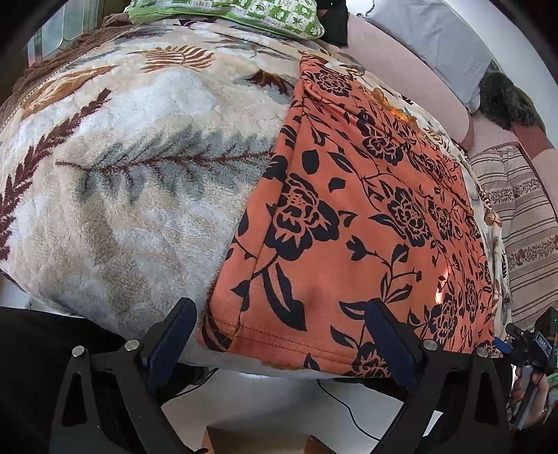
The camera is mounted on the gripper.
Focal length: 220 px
> The surface at 326,112 is further than the surface at 326,275 by how much?
8.7 cm
> The surface at 186,147 is further than the surface at 143,293 by how much?
3.1 cm
> The surface at 253,389 is further than the surface at 130,95 by how much?
32.4 cm
> Say how far the surface at 186,147 is from the surface at 130,95.
10.9 cm
